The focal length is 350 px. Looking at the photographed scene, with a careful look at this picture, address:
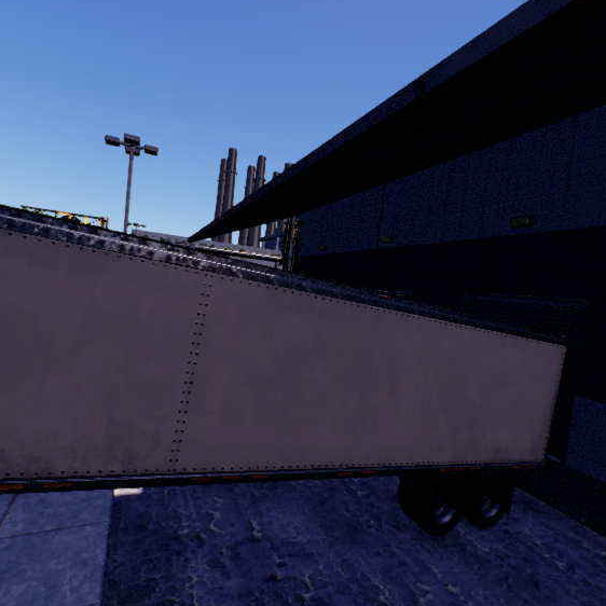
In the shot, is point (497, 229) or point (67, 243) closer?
point (67, 243)

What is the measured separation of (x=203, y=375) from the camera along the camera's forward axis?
419cm

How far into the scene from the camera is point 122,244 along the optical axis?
12.1 ft

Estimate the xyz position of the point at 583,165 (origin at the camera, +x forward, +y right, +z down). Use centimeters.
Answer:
(758, 597, -292)

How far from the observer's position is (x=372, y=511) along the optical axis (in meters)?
6.72

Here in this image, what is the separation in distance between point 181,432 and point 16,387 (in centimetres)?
176

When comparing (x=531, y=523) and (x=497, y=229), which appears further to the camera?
(x=497, y=229)

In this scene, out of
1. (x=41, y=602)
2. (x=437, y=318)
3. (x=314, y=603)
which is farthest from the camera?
(x=437, y=318)

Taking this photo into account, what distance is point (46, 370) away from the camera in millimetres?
3488

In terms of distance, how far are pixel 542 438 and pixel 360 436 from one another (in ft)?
15.4

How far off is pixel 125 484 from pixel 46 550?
48.6 inches

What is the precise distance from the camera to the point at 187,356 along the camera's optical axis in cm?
409

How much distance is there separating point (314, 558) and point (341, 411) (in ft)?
7.54

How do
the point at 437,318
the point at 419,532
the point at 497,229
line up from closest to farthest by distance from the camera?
the point at 437,318, the point at 419,532, the point at 497,229

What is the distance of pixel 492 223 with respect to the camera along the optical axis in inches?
369

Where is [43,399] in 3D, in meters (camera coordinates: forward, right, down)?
(3.49, -2.70, 1.01)

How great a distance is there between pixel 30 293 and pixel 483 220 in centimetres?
1010

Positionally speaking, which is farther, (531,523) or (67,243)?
(531,523)

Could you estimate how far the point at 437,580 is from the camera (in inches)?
206

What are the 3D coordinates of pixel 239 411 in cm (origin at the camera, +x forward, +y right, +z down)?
(443, -82, 141)

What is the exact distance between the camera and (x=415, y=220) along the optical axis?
39.1 feet

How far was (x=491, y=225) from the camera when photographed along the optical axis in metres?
9.40

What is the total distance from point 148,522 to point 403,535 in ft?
14.3
